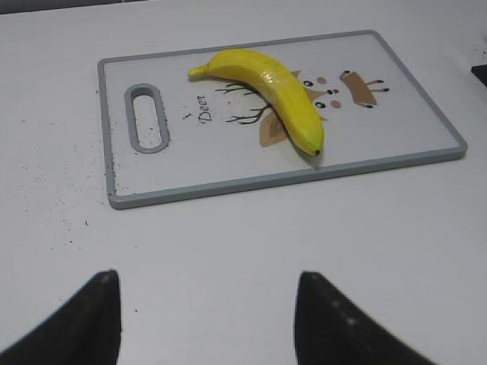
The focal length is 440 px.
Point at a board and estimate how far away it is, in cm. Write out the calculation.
Location: (210, 140)
Edges: (102, 135), (424, 91)
Size in pixels = sqrt((424 - 102)^2 + (135 - 91)^2) = 325 px
True size: about 35.5 cm
Depth = focal length * true size / size in pixels = 440 * 35.5 / 325 = 48.1 cm
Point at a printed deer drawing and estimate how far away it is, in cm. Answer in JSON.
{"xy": [272, 131], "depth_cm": 46.2}
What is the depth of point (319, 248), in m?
0.38
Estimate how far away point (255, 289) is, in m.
0.36
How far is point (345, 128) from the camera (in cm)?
46.4
